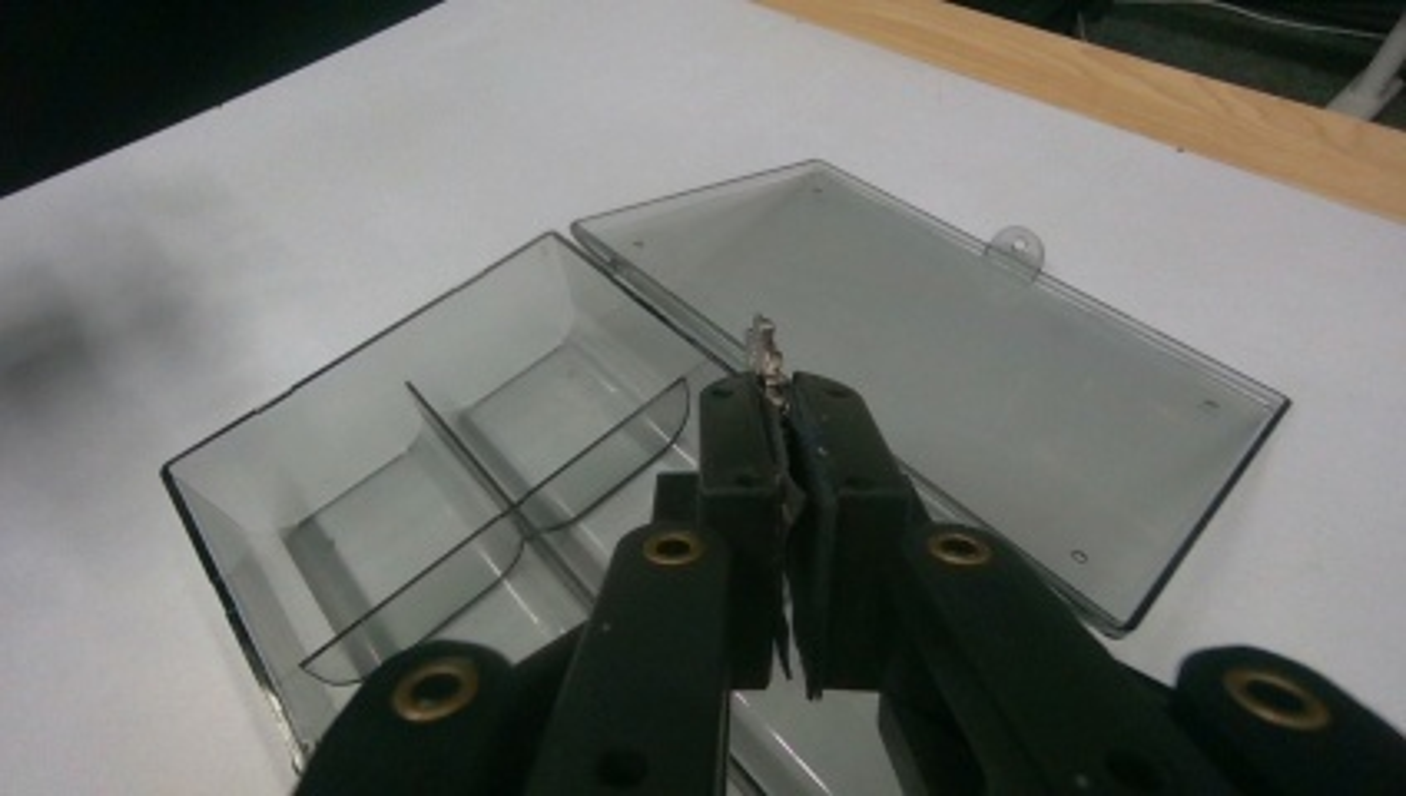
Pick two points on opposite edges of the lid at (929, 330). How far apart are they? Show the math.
True size ≈ 20.3 cm
Edges: (723, 187), (1206, 522)
Apparent size = sqrt((1206 - 723)^2 + (522 - 187)^2) = 588 px
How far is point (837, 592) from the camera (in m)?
0.077
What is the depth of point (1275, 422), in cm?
20.5
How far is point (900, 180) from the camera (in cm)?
29.1
